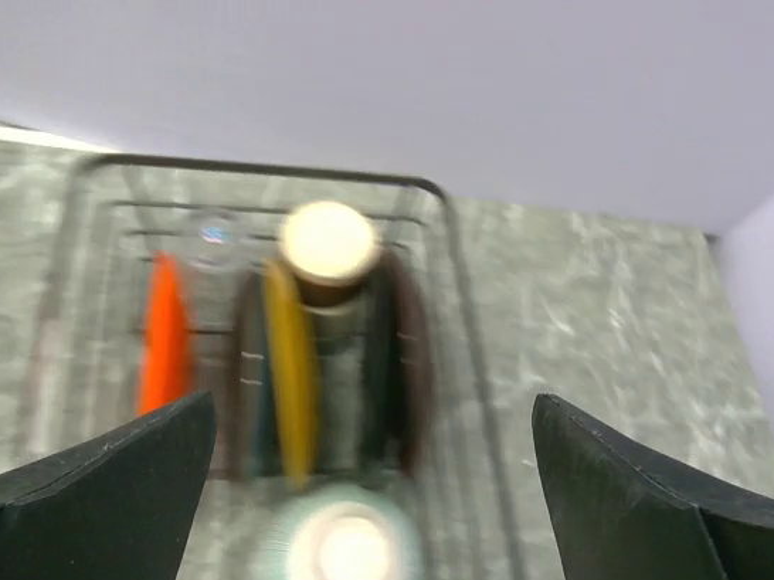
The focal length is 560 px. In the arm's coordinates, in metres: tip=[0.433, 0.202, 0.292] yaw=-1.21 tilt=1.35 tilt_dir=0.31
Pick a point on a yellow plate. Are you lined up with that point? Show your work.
Yellow plate: at (289, 336)
Spot straight below the gripper: (310, 523)
Gap right in the picture ≈ -0.022 m
Gap up in the picture ≈ 0.087 m
Picture right, in the arm's axes = (cos(yaw), sin(yaw)) = (cos(-1.21), sin(-1.21)) = (0.353, -0.936)
Picture up, in the arm's axes = (-sin(yaw), cos(yaw)) = (0.936, 0.353)
Move = gap right · picture right + gap up · picture up = -0.022 · (0.353, -0.936) + 0.087 · (0.936, 0.353) = (0.074, 0.051) m
New position = tip + move = (0.433, 0.202) + (0.074, 0.051) = (0.507, 0.253) m
Length of the move = √(0.074² + 0.051²) = 0.090 m
Lined up (within 0.02 m)? 0.090 ≥ 0.02, so no
